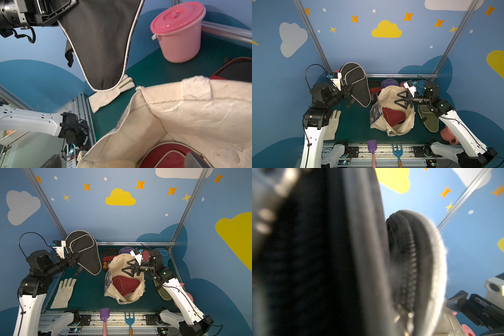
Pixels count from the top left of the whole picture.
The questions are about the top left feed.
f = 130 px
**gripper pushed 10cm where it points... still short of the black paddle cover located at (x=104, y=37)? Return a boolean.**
True

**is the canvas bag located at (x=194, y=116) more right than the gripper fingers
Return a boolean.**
True

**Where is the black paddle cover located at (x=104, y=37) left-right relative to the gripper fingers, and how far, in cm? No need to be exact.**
left 3

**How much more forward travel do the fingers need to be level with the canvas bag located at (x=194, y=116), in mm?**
126

